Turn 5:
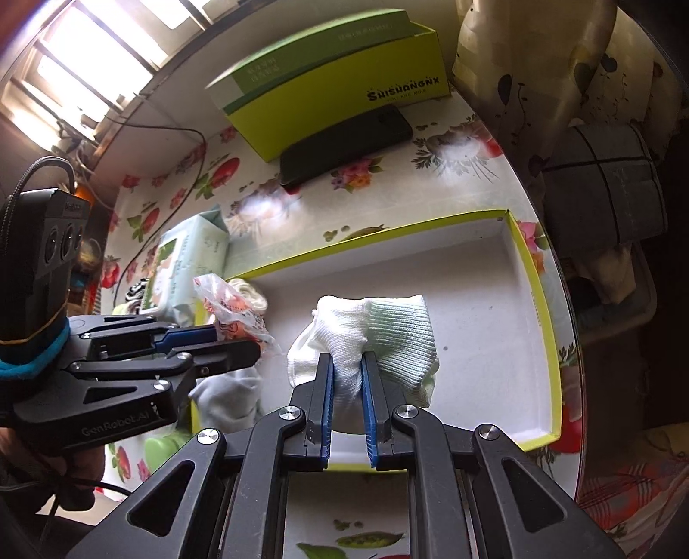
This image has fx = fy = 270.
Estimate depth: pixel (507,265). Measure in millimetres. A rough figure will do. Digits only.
168
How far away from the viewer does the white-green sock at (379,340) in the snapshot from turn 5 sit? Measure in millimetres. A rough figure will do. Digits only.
115
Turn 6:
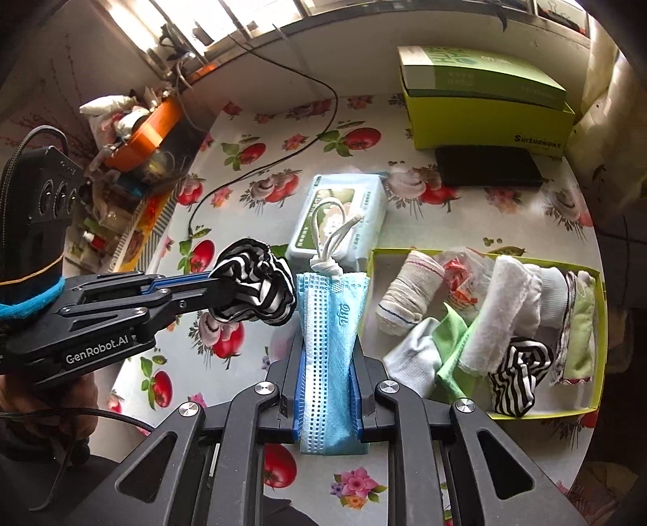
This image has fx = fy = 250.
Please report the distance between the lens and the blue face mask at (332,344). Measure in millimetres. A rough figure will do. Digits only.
100
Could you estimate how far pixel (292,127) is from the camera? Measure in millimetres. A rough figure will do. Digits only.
482
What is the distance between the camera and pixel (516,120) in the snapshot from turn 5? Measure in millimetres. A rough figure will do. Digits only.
251
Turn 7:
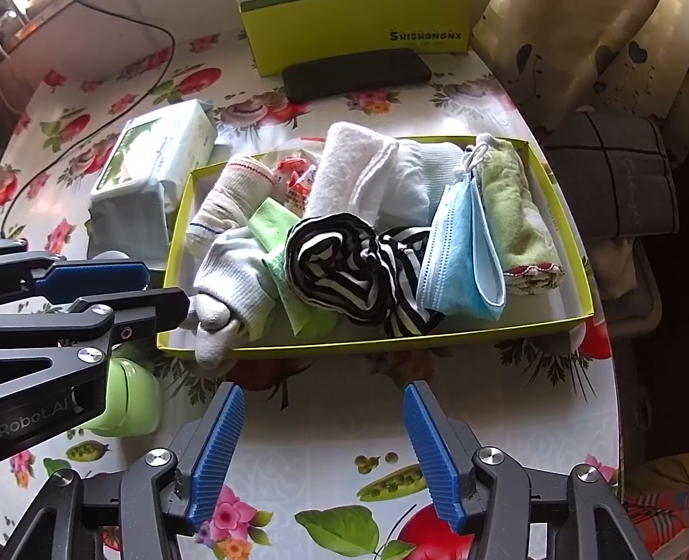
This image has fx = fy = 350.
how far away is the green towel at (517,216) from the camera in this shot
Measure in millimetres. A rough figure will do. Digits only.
198
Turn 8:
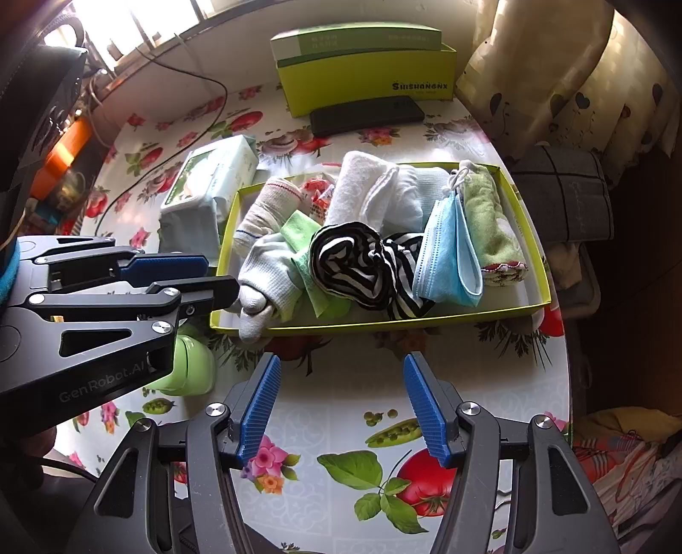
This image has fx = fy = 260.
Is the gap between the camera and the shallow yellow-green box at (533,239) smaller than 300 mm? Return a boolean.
True
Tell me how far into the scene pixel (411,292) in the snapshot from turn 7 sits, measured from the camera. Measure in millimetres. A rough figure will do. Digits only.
194
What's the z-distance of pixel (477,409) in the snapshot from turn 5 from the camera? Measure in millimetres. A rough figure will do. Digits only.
147
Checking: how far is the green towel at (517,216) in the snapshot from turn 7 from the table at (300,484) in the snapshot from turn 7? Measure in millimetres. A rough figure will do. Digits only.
217
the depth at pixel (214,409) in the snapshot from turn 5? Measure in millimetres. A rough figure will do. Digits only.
161
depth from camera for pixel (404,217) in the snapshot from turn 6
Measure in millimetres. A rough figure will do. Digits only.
299
